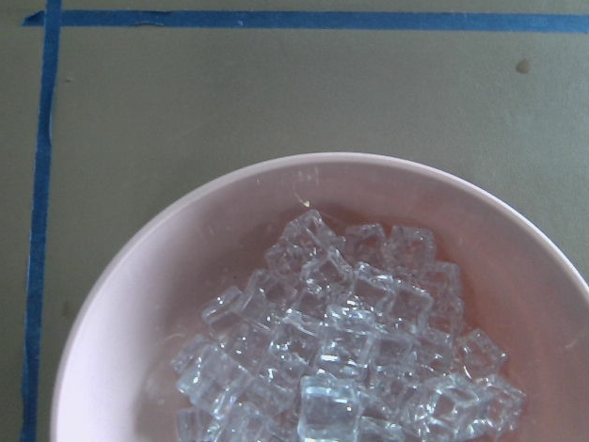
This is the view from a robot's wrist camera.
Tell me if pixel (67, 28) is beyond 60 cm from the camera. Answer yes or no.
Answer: No
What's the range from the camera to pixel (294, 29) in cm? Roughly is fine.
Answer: About 25 cm
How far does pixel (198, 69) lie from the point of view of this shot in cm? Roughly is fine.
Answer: About 25 cm
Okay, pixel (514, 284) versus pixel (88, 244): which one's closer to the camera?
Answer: Pixel (514, 284)
